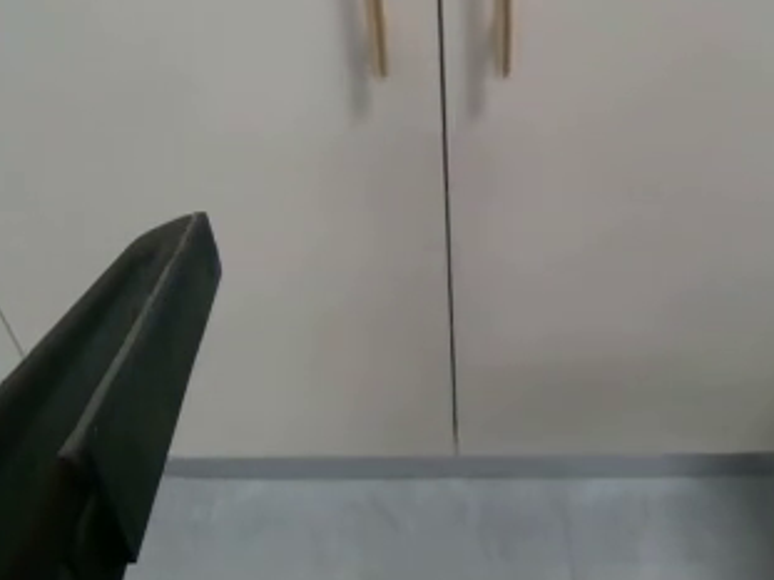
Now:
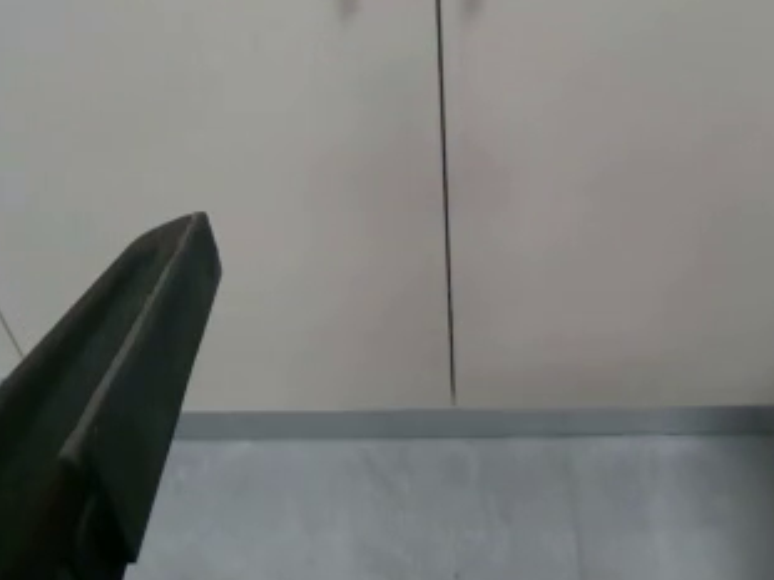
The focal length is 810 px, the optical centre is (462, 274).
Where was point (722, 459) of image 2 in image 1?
[712, 499]
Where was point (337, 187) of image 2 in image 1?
[347, 259]
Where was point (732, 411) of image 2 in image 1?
[721, 453]
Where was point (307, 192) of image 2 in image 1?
[319, 264]
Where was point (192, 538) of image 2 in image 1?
[209, 576]
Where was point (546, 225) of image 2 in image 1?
[543, 292]
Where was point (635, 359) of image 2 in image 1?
[628, 410]
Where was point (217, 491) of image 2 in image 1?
[231, 529]
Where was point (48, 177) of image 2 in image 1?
[78, 250]
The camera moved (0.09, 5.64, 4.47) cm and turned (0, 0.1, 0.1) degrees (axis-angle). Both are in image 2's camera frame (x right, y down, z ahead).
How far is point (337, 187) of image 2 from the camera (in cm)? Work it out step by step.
In image 1: (347, 259)
Lens distortion: small
Corrected for the turn = (347, 259) rotated by (0, -0.1, -0.1) degrees = (346, 259)
Disparity in y = 259 − 187 = 72 px
Pixels from centre = 259 − 274 = -15 px
Depth = (focal length × move down − pixels from centre × move ahead) ÷ disparity = (810 × 5.64 − (-15) × 4.47) ÷ 72 = (4568.4 − (-67.05)) ÷ 72 = 4635.45 ÷ 72 = 64.4 cm
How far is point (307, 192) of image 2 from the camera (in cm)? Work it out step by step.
In image 1: (319, 264)
Lens distortion: small
Corrected for the turn = (319, 264) rotated by (0, -0.1, -0.1) degrees = (318, 264)
Disparity in y = 264 − 192 = 72 px
Pixels from centre = 264 − 274 = -10 px
Depth = (focal length × move down − pixels from centre × move ahead) ÷ disparity = (810 × 5.64 − (-10) × 4.47) ÷ 72 = (4568.4 − (-44.7)) ÷ 72 = 4613.1 ÷ 72 = 64.1 cm
